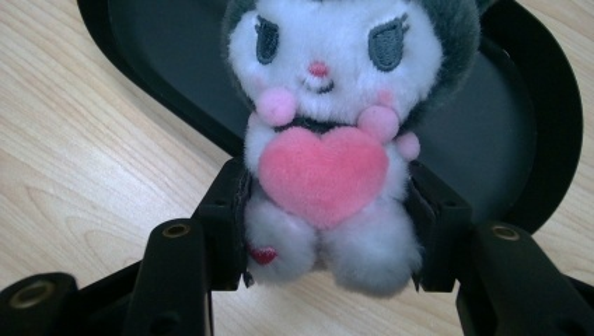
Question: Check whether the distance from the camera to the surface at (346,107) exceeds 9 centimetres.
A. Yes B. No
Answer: B. No

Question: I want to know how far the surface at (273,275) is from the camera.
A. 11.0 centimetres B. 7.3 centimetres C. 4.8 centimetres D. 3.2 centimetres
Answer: B. 7.3 centimetres

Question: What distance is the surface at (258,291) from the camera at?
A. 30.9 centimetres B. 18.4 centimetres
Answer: B. 18.4 centimetres

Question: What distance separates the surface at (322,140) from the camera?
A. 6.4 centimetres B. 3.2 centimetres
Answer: A. 6.4 centimetres

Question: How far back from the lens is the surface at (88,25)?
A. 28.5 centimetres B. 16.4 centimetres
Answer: B. 16.4 centimetres

